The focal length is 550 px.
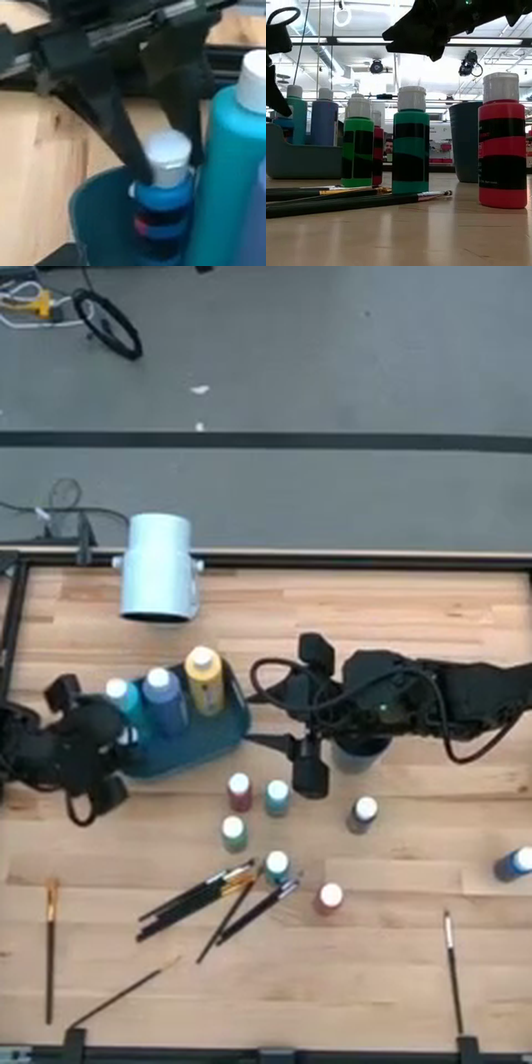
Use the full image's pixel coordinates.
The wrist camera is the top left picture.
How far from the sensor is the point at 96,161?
46.0 centimetres

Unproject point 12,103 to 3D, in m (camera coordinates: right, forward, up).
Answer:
(-0.109, 0.516, 0.026)

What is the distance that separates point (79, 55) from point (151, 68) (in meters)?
0.059

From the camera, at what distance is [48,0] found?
288mm

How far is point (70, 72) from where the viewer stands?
0.270 m

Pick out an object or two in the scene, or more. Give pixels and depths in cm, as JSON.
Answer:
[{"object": "small blue bottle", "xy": [161, 200], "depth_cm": 30.3}, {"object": "teal bottle", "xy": [237, 164], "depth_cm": 28.8}]

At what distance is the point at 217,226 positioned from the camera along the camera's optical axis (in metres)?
0.317

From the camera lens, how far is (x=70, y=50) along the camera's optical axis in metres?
0.269

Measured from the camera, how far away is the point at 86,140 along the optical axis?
481 mm

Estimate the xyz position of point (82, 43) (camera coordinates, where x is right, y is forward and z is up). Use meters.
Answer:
(-0.024, 0.272, 0.042)

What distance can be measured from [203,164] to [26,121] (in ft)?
0.749

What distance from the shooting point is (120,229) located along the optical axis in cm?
35.9

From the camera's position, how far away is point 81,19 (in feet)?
0.915
